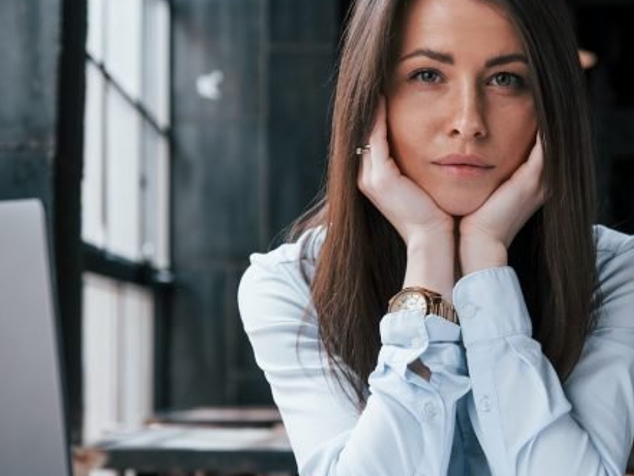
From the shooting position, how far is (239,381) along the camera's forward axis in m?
7.28

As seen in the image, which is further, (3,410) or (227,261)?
(227,261)

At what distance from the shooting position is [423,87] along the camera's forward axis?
1593mm

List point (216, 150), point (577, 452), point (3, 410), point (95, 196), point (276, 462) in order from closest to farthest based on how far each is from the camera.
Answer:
point (3, 410) < point (577, 452) < point (276, 462) < point (95, 196) < point (216, 150)

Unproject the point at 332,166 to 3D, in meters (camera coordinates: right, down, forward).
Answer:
(0.02, -0.09, 1.66)

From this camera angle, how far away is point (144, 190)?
669 cm

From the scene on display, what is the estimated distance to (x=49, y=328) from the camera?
804mm

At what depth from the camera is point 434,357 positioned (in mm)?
1468

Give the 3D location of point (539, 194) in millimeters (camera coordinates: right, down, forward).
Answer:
(254, -49, 1577)

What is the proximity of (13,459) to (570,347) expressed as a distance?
0.84 m

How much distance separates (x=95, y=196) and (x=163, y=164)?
1.73m

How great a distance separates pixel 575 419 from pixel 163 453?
1.86 m

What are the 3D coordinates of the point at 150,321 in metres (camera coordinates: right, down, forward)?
(-0.84, 0.42, 7.07)

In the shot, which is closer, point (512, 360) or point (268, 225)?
point (512, 360)

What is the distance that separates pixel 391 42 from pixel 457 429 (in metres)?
0.45

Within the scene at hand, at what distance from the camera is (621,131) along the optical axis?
8.55 m

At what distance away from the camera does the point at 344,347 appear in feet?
5.20

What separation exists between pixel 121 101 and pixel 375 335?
4.55 meters

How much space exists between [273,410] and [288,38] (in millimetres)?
2452

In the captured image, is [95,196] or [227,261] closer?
[95,196]

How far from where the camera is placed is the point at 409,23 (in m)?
1.59

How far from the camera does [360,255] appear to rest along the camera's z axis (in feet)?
5.39

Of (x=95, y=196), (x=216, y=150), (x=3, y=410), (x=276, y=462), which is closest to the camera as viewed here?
(x=3, y=410)
